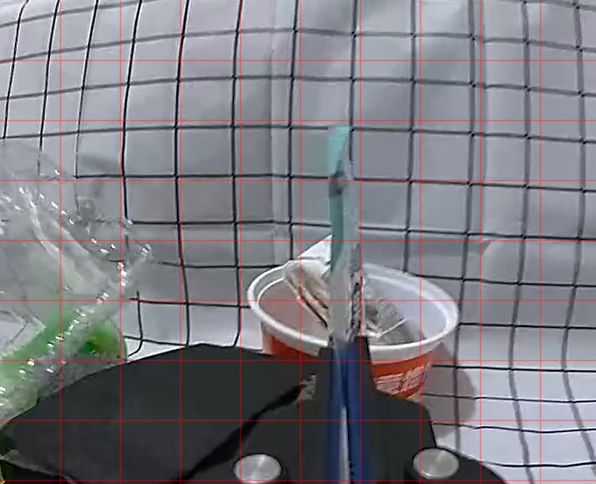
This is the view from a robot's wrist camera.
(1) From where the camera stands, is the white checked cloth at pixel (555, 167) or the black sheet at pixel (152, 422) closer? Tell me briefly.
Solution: Should be the black sheet.
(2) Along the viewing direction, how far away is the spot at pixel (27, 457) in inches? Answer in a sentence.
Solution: It's roughly 9.0 in from the lens.
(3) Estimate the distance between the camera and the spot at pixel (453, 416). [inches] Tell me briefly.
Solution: Maybe 14.3 in.
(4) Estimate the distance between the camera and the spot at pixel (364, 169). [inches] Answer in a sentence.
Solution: That's 16.4 in.
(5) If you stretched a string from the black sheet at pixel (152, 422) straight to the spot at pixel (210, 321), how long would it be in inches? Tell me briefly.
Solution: approx 8.6 in
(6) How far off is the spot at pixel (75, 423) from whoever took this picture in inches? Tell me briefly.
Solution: About 10.1 in.
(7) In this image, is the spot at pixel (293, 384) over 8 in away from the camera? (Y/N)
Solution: Y
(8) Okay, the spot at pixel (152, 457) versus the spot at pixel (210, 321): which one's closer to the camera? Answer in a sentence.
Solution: The closer one is the spot at pixel (152, 457).
